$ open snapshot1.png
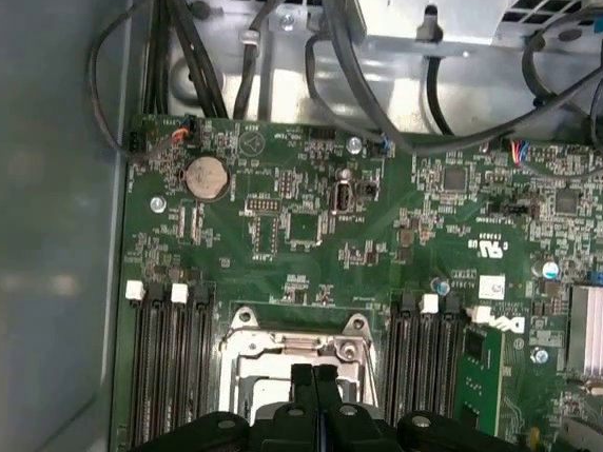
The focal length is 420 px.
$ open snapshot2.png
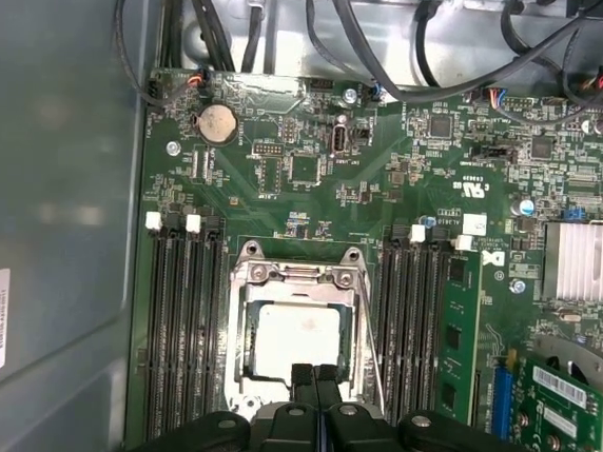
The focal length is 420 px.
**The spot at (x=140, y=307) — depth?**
0.22 metres or so.

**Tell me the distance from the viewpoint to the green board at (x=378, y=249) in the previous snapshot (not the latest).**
Around 0.21 metres.

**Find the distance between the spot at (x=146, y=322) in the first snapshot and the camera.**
Somewhere near 0.20 metres.

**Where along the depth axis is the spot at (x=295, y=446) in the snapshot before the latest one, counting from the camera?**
It's about 0.09 metres away.

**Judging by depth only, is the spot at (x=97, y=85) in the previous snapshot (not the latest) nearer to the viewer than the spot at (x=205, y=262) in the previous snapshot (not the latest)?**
yes

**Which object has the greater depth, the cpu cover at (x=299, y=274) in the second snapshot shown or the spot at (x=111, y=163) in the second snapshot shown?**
The cpu cover at (x=299, y=274) in the second snapshot shown, by depth.

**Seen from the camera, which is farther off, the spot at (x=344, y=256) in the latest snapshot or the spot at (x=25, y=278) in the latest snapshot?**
It's the spot at (x=344, y=256) in the latest snapshot.

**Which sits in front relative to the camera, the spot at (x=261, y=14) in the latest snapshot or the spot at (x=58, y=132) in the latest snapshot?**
The spot at (x=58, y=132) in the latest snapshot is nearer.

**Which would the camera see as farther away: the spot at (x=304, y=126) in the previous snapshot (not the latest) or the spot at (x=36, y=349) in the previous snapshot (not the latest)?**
The farther one is the spot at (x=304, y=126) in the previous snapshot (not the latest).

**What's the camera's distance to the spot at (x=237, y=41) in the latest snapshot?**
Roughly 0.24 metres.

